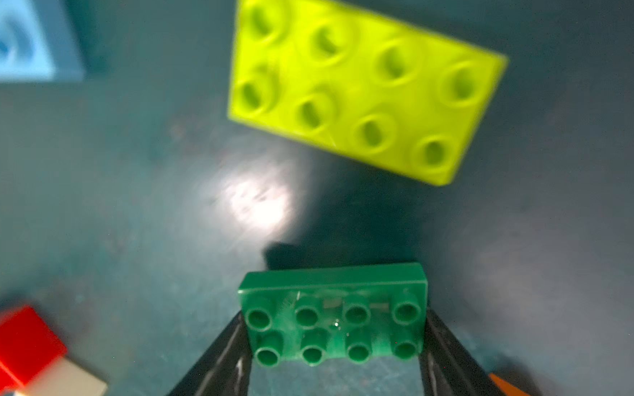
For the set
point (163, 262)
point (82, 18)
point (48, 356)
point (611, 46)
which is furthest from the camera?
point (48, 356)

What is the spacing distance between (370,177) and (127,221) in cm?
10.2

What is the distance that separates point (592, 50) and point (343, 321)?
0.099 metres

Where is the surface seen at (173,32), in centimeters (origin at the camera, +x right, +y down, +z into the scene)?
(-4.4, -4.8, 7.5)

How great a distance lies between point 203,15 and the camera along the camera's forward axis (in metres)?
0.072

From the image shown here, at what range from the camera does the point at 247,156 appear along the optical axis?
85mm

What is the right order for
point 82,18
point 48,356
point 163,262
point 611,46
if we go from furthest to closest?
point 48,356
point 163,262
point 82,18
point 611,46

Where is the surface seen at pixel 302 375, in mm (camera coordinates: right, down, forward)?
(-7, 80, 122)

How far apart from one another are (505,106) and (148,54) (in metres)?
0.110

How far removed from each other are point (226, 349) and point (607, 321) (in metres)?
0.128

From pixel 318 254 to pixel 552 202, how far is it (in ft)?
0.254

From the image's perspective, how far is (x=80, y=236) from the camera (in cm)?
11.5

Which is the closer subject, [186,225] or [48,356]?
[186,225]

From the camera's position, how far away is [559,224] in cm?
7.3

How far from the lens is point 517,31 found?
0.190 feet

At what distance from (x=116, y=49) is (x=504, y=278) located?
150 millimetres

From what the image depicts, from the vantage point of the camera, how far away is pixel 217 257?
0.342ft

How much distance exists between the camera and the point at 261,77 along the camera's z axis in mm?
61

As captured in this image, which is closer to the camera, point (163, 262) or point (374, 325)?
point (374, 325)

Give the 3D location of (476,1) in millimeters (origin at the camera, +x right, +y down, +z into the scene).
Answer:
(40, -46, 57)

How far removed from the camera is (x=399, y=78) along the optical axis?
0.056m

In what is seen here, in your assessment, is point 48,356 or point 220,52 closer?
point 220,52

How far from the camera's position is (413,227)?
0.270ft
